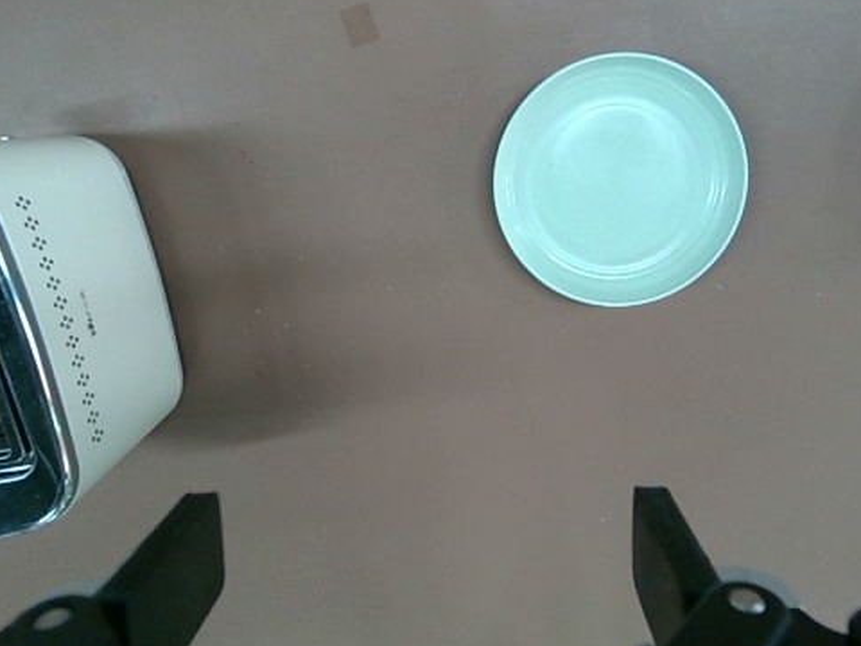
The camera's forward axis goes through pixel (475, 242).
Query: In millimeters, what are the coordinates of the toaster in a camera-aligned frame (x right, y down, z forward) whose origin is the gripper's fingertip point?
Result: -253, 4, 250
